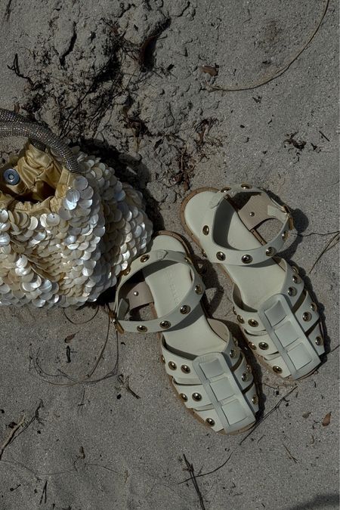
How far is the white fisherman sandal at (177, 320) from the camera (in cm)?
101.7
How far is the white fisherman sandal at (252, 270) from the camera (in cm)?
101.2
